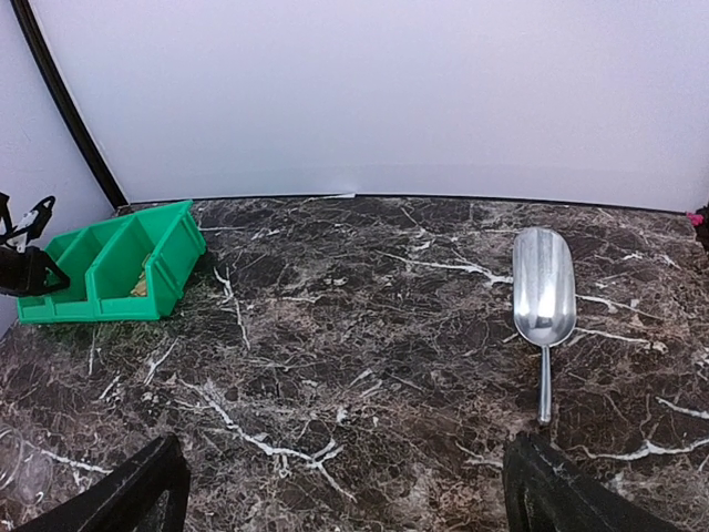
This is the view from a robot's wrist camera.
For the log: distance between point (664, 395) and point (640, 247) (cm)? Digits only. 19.3
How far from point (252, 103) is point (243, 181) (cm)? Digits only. 15.9
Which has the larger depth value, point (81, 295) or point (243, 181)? point (243, 181)
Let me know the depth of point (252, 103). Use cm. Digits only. 54.3
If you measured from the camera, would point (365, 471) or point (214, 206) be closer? point (365, 471)
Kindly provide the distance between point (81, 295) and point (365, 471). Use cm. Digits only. 51.6
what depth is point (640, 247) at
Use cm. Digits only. 35.1
